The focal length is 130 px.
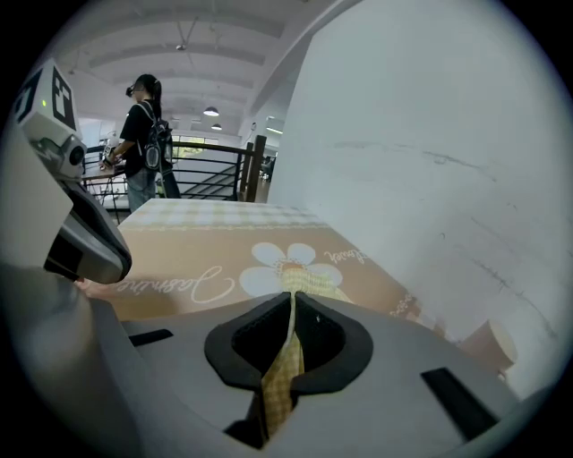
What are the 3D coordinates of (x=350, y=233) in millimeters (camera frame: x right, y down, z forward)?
(174, 19, 388)

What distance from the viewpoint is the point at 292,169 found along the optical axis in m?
0.733

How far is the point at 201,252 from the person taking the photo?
20.7 centimetres

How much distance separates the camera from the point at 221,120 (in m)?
3.846

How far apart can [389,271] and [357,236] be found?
0.129m

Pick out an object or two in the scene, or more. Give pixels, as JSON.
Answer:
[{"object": "person", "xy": [144, 134]}]

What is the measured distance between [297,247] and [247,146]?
134.84 inches

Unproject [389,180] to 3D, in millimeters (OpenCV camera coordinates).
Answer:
(238, -117, 284)

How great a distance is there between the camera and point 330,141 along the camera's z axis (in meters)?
0.465

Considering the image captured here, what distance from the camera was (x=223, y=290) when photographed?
16.0 cm

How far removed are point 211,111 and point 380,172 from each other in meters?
5.783

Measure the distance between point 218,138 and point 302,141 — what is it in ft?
17.853

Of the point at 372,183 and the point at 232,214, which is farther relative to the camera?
the point at 232,214

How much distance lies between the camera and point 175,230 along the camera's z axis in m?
0.235

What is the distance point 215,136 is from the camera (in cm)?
416.1

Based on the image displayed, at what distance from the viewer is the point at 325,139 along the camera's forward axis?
0.490m

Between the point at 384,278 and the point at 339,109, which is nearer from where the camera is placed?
the point at 384,278

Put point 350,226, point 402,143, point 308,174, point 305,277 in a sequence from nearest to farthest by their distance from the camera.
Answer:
point 305,277
point 402,143
point 350,226
point 308,174
